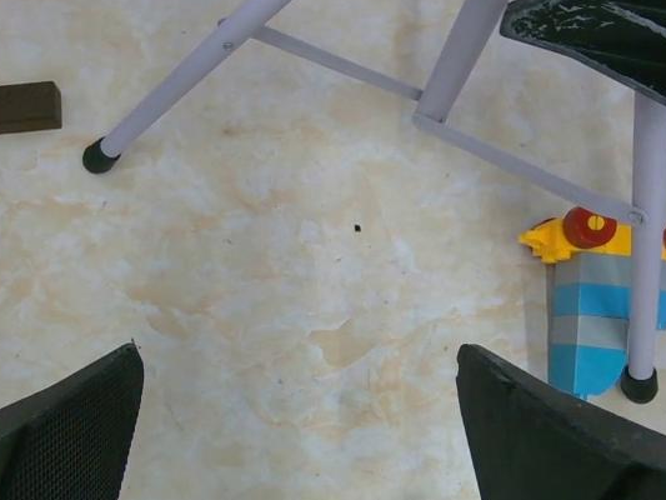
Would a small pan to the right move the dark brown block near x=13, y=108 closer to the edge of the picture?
Yes

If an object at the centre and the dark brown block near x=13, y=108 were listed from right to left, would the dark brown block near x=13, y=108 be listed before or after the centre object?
After

